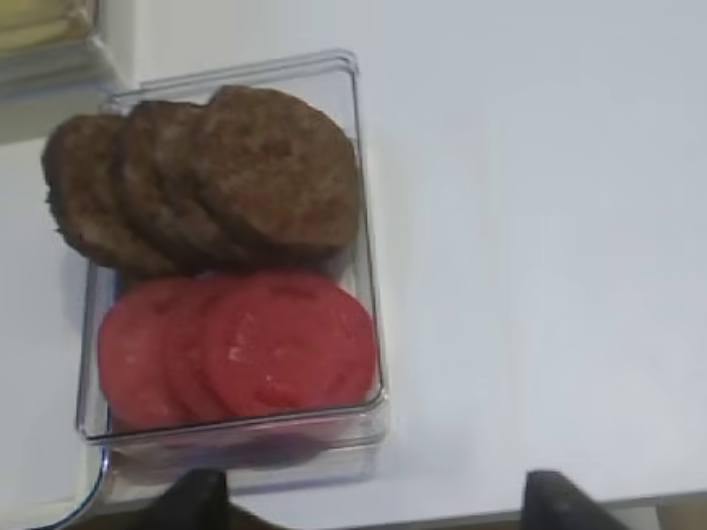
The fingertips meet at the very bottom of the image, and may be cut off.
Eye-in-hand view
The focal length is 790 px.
Operator: Please check if the fingers are aligned to the red tomato slice at (286,340) within 2.7 centimeters. True or false?
Robot: false
Operator: Guess how far the red tomato slice at (286,340) is from the lens. Report lengths in cm.
Robot: 35.7
